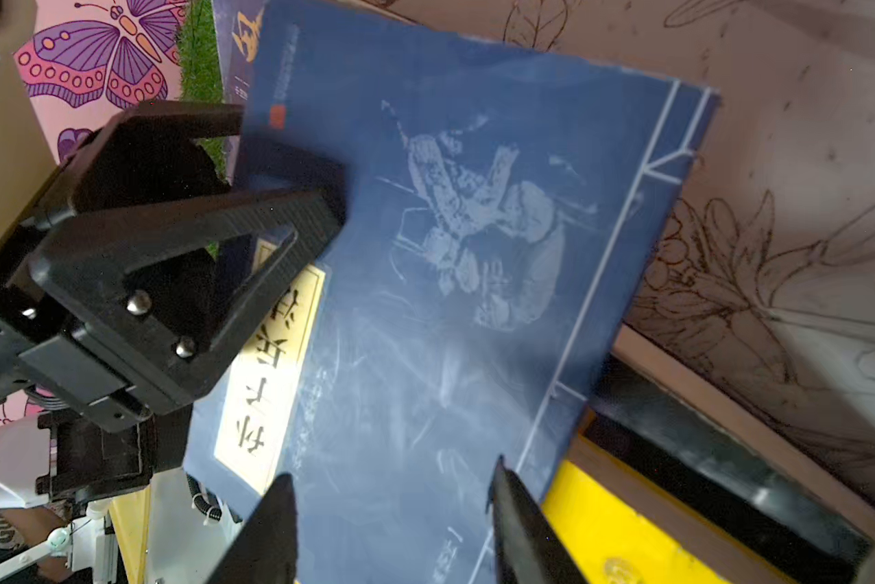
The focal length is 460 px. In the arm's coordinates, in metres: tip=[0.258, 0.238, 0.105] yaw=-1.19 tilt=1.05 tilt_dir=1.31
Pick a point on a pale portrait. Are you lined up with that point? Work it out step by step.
Pale portrait: pixel (456, 261)
Where the gripper would land, going straight down: (504, 458)
Error right in the picture ~ -0.010 m
Error up in the picture ~ 0.046 m
Picture right, in the arm's axes = (cos(yaw), sin(yaw)) = (cos(-1.19), sin(-1.19)) = (0.372, -0.928)
Picture up, in the arm's axes = (-sin(yaw), cos(yaw)) = (0.928, 0.372)
Move = error right * picture right + error up * picture up = -0.010 * (0.372, -0.928) + 0.046 * (0.928, 0.372) = (0.039, 0.026) m
Goal = tip + move = (0.258, 0.238) + (0.039, 0.026) = (0.297, 0.264) m
Length of the move = sqrt(0.039**2 + 0.026**2) = 0.047 m
Lined up (within 0.02 m)? 0.047 >= 0.02, so no
